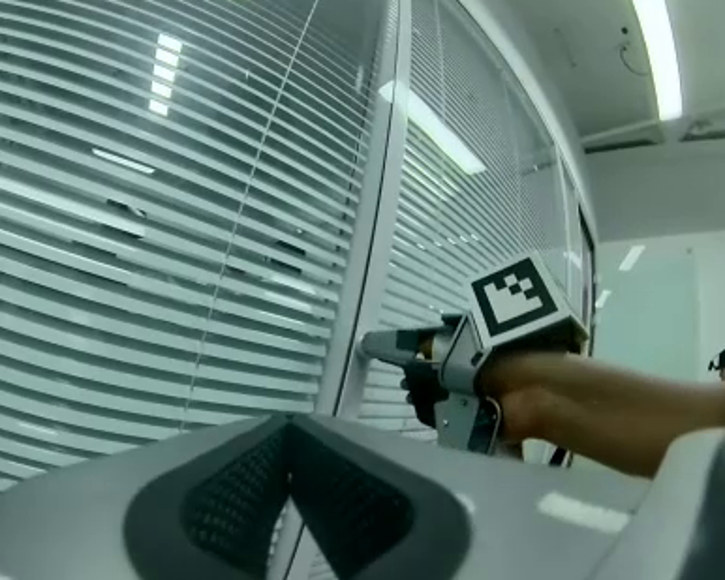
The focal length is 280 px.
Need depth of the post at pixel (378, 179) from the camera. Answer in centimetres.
Roughly 38.3 centimetres.

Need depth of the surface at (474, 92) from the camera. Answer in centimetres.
Roughly 68.8 centimetres.

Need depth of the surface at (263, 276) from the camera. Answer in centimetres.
Roughly 28.5 centimetres.

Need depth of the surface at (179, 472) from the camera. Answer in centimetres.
Roughly 5.3 centimetres.

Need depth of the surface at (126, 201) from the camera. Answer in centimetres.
Roughly 19.1 centimetres.

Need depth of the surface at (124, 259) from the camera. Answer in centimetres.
Roughly 19.3 centimetres.

